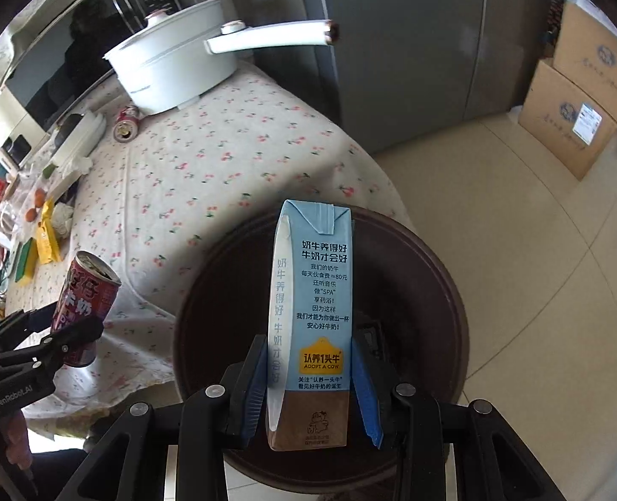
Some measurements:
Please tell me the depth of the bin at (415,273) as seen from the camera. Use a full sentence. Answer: The camera sees the bin at (415,273) at a depth of 229 millimetres.
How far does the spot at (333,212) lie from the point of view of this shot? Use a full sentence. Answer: Relative to the camera, the spot at (333,212) sits at a depth of 133 millimetres.
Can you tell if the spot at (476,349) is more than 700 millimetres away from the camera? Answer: No
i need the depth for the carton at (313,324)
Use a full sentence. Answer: From the lens, the carton at (313,324) is about 109 millimetres away.
